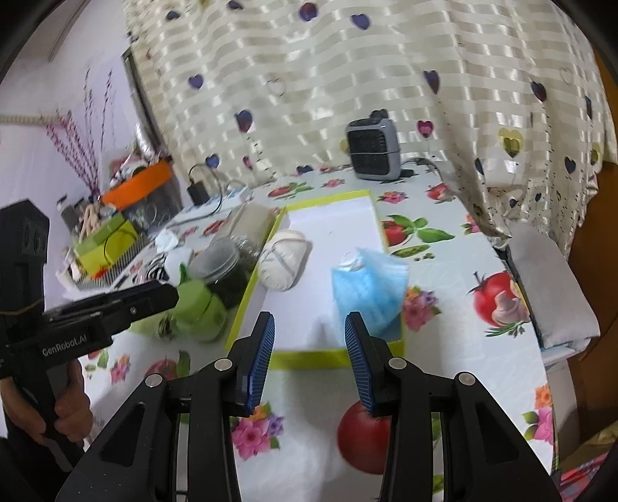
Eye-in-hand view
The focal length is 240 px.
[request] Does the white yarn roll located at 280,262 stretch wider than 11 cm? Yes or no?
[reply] No.
